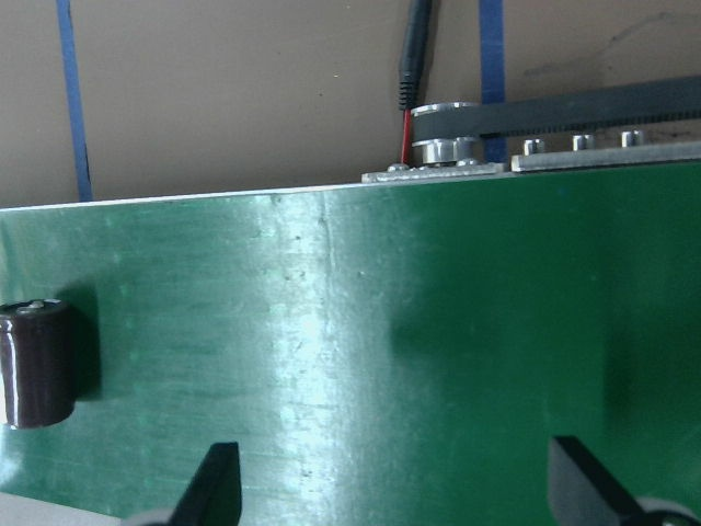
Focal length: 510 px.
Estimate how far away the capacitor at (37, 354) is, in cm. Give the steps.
Physical span ≈ 5.8 cm
Endpoints: (37, 299), (37, 426)
Apparent span = 426 - 299 = 127 px
Depth = focal length * physical span / apparent span = 510 * 5.8 / 127 = 23.3 cm
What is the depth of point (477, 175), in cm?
16.8
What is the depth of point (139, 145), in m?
0.29
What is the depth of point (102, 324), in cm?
23.3
